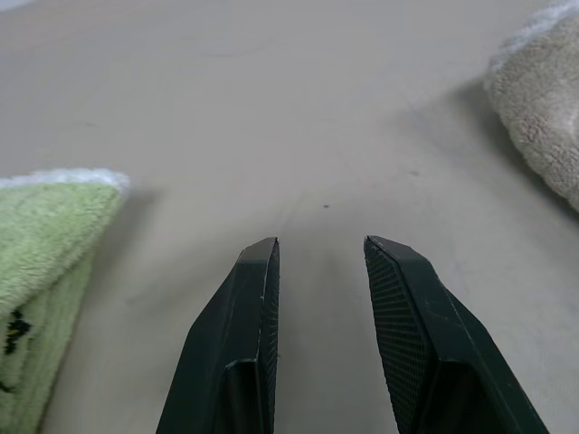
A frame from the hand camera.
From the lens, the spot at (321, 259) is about 0.132 metres away.
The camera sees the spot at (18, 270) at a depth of 0.105 metres.
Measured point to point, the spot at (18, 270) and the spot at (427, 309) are 0.113 metres apart.
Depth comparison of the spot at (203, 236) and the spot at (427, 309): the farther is the spot at (203, 236).
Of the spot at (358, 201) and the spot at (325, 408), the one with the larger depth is the spot at (358, 201).
